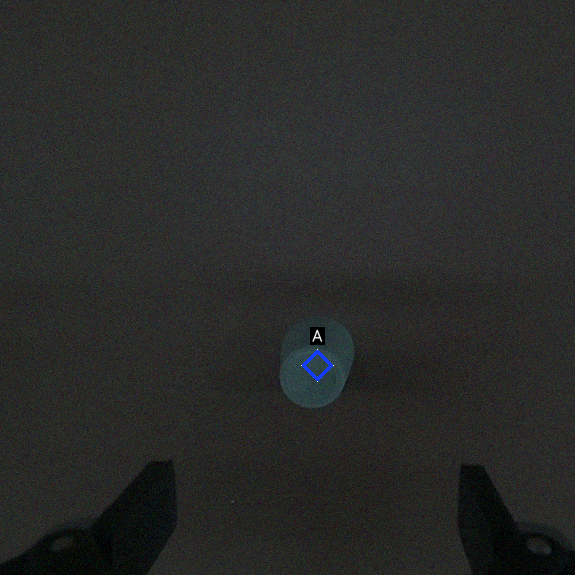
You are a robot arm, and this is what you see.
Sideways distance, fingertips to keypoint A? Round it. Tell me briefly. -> 2 cm to the left, roughly.
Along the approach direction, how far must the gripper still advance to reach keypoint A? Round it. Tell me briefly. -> Close to 25 cm.
